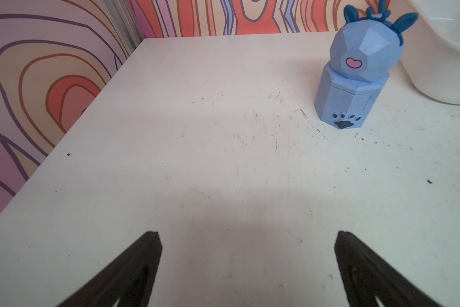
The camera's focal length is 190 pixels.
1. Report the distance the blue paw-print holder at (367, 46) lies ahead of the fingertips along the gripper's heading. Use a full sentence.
In the gripper's forward direction, the gap from the tips to the blue paw-print holder measures 108 mm.
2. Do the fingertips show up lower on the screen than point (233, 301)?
No.
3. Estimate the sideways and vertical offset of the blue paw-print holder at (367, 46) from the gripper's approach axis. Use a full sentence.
The gripper should go 101 mm to the right and 80 mm up.
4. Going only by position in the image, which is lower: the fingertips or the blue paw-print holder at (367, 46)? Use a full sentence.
In the image, the fingertips appear lower than the blue paw-print holder at (367, 46).
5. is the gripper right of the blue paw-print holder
no
